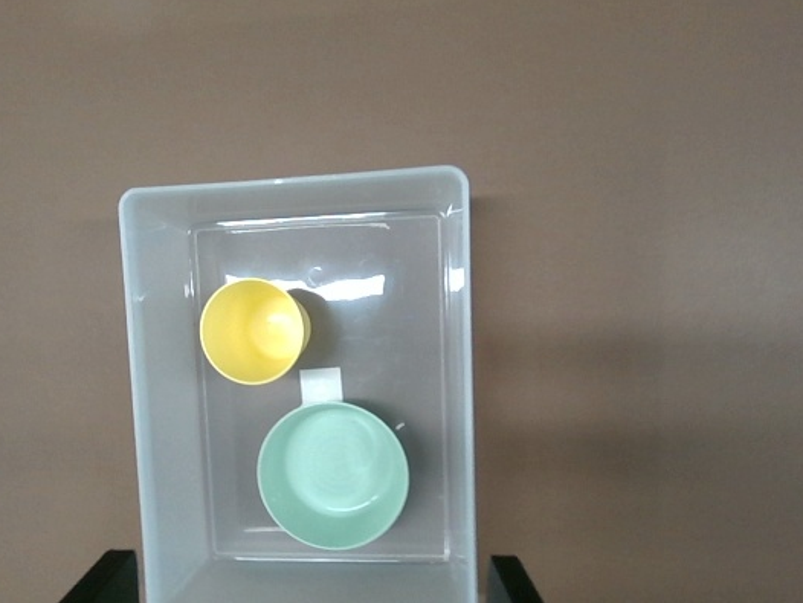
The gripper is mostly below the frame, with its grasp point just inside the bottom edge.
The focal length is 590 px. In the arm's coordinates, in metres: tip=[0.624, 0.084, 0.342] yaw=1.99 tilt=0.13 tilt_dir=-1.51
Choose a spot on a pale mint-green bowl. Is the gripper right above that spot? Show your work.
Pale mint-green bowl: at (332, 461)
Spot straight below the gripper: (387, 427)
Error right in the picture ≈ -0.052 m
Error up in the picture ≈ -0.035 m
Picture right, in the arm's axes = (cos(yaw), sin(yaw)) = (cos(1.99), sin(1.99)) = (-0.407, 0.913)
Picture up, in the arm's axes = (-sin(yaw), cos(yaw)) = (-0.913, -0.407)
Move = error right × picture right + error up × picture up = -0.052 × (-0.407, 0.913) + (-0.035) × (-0.913, -0.407) = (0.053, -0.033) m
Target = tip + move = (0.624, 0.084) + (0.053, -0.033) = (0.677, 0.051) m
Distance to move = √(0.053² + (-0.033)²) = 0.062 m
Lined up (within 0.02 m)? 0.062 ≥ 0.02, so no
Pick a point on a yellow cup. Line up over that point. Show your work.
Yellow cup: at (257, 327)
Spot straight below the gripper: (387, 427)
Error right in the picture ≈ -0.112 m
Error up in the picture ≈ 0.083 m
Picture right, in the arm's axes = (cos(yaw), sin(yaw)) = (cos(1.99), sin(1.99)) = (-0.407, 0.913)
Picture up, in the arm's axes = (-sin(yaw), cos(yaw)) = (-0.913, -0.407)
Move = error right × picture right + error up × picture up = -0.112 × (-0.407, 0.913) + 0.083 × (-0.913, -0.407) = (-0.030, -0.136) m
Target = tip + move = (0.624, 0.084) + (-0.030, -0.136) = (0.594, -0.052) m
Distance to move = √((-0.030)² + (-0.136)²) = 0.139 m
Lined up to begin with (within 0.02 m)? 0.139 ≥ 0.02, so no
